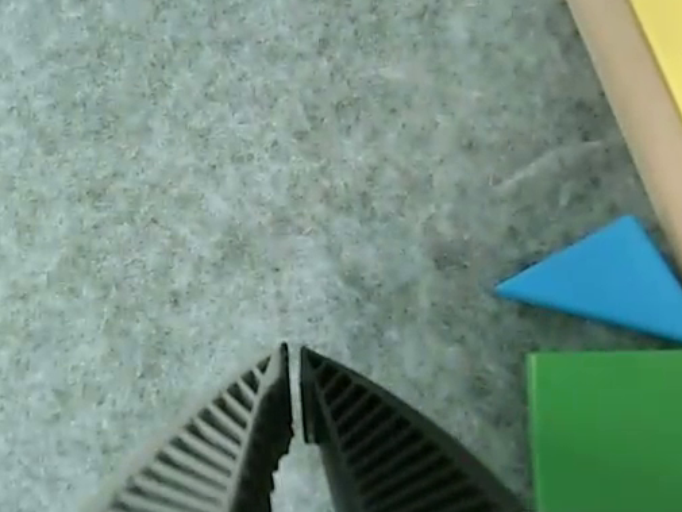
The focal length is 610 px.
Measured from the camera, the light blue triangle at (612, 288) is 13.2 cm away.
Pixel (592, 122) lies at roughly 14.6 cm from the camera.
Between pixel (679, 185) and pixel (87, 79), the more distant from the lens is pixel (87, 79).
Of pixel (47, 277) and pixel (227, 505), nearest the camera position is pixel (227, 505).
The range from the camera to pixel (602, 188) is 14.2 cm.
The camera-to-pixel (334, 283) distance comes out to 15.4 cm.
